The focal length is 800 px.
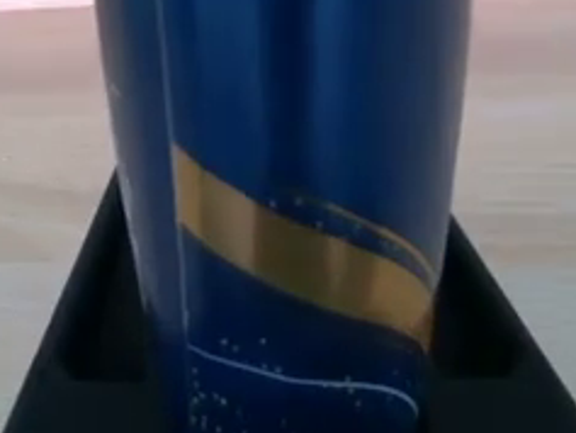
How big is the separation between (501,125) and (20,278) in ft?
0.680

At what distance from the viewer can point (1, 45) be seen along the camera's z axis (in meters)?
0.459

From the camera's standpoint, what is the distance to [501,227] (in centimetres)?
28.5

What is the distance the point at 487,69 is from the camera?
15.42 inches

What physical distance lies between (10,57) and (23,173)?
14.0 centimetres

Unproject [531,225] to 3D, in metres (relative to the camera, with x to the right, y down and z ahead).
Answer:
(0.083, 0.003, 0.286)

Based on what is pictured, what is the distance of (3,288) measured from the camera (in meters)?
0.269

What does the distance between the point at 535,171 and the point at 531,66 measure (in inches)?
3.77

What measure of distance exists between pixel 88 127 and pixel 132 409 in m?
0.308

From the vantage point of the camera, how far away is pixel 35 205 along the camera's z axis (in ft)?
1.028

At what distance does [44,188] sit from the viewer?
0.324 metres

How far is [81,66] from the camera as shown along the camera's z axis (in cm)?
42.5

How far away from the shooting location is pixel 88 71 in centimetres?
42.1

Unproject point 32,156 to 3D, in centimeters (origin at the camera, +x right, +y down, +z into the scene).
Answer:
(-11.5, -2.7, 34.7)

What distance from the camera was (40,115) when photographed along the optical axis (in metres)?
0.381

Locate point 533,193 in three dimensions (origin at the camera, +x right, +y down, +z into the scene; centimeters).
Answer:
(8.9, -0.9, 30.1)
